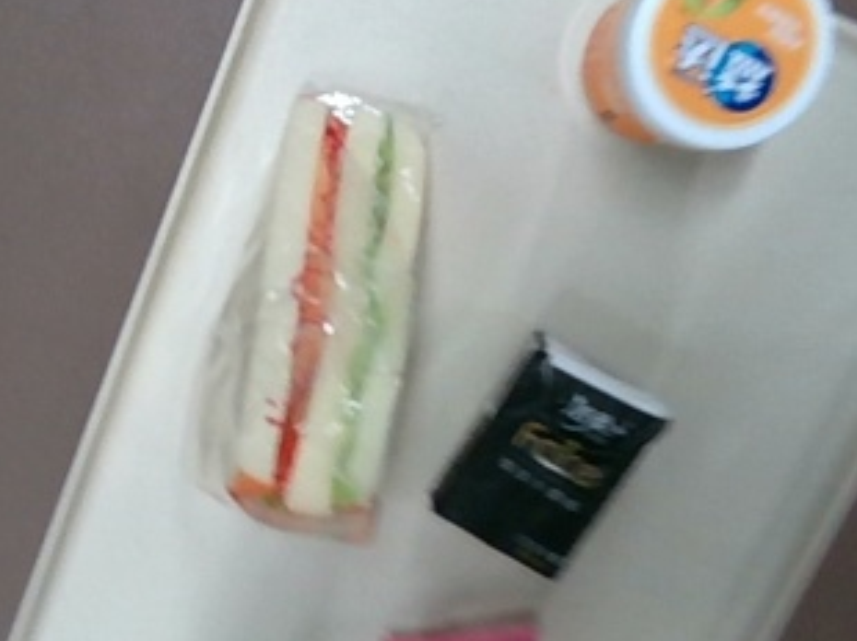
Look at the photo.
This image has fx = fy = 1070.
Question: At which pixel can you see the tray, and how far away, in inches?
Answer: (x=827, y=410), 15.2 inches

